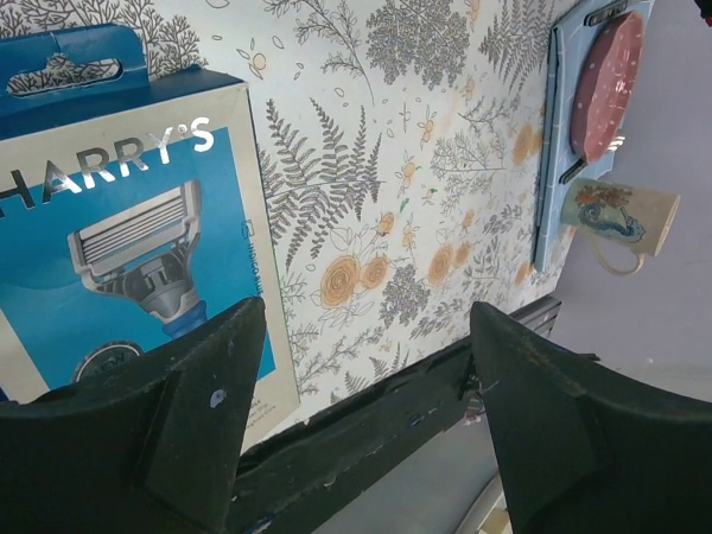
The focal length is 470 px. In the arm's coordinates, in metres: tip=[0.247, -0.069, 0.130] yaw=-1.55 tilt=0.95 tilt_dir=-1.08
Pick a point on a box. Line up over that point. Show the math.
Box: pixel (135, 226)
Where the gripper would land: (218, 238)
Error right in the image ≈ -0.032 m
Error up in the image ≈ 0.017 m
Image right, in the arm's axes = (cos(yaw), sin(yaw)) = (cos(-1.55), sin(-1.55)) = (0.021, -1.000)
Image up, in the arm's axes = (-sin(yaw), cos(yaw)) = (1.000, 0.021)
Move = error right × image right + error up × image up = -0.032 × (0.021, -1.000) + 0.017 × (1.000, 0.021) = (0.016, 0.032) m
New position = tip + move = (0.247, -0.069) + (0.016, 0.032) = (0.263, -0.037) m
Length of the move = √(0.016² + 0.032²) = 0.036 m
Lined up before the move (within 0.02 m)? 0.036 ≥ 0.02, so no
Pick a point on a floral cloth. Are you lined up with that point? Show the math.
Floral cloth: pixel (396, 76)
Where the gripper would land: (218, 238)
Error right in the image ≈ 0.165 m
Error up in the image ≈ 0.044 m
Image right, in the arm's axes = (cos(yaw), sin(yaw)) = (cos(-1.55), sin(-1.55)) = (0.021, -1.000)
Image up, in the arm's axes = (-sin(yaw), cos(yaw)) = (1.000, 0.021)
Move = error right × image right + error up × image up = 0.165 × (0.021, -1.000) + 0.044 × (1.000, 0.021) = (0.047, -0.164) m
New position = tip + move = (0.247, -0.069) + (0.047, -0.164) = (0.294, -0.233) m
Length of the move = √(0.047² + (-0.164)²) = 0.171 m
Lined up (within 0.02 m)? 0.171 ≥ 0.02, so no
